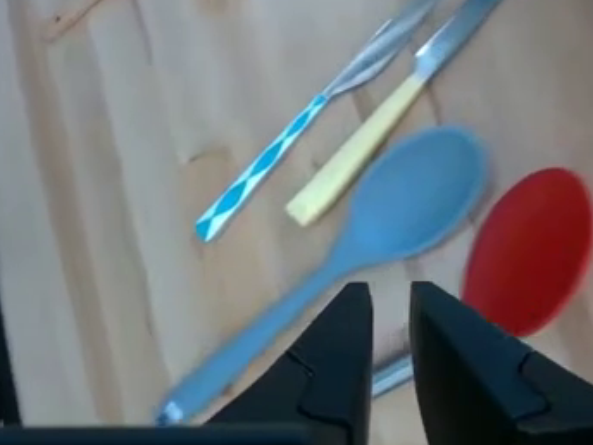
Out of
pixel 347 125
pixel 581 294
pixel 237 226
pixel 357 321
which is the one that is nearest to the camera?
pixel 357 321

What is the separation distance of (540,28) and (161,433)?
31.7 centimetres

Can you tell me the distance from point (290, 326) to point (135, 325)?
0.119m

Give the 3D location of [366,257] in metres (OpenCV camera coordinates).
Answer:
(0.040, 0.020, 0.313)

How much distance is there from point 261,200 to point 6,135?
0.781 feet

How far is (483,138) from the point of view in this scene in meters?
0.304

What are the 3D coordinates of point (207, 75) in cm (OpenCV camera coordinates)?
(-5.9, -10.0, 38.5)

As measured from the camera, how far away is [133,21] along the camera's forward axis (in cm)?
41.5

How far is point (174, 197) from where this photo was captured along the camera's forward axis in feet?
1.283

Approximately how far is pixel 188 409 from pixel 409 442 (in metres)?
0.141

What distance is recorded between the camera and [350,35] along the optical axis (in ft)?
1.122

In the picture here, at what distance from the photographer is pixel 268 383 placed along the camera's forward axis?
6.8cm

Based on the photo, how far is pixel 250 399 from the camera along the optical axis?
65mm

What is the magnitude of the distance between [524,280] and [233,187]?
0.187 metres

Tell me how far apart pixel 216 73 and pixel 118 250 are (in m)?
0.143

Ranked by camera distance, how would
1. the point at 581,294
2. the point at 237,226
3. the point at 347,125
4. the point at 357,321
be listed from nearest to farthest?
the point at 357,321 < the point at 581,294 < the point at 347,125 < the point at 237,226

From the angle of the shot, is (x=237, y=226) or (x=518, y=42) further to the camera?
(x=237, y=226)

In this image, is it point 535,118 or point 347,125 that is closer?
point 535,118

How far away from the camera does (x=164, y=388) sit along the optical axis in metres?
0.386

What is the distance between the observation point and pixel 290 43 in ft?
1.179

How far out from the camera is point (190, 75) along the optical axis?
0.391 meters

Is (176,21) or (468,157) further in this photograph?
(176,21)

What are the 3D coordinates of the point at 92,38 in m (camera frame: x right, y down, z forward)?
(-0.152, -0.137, 0.432)
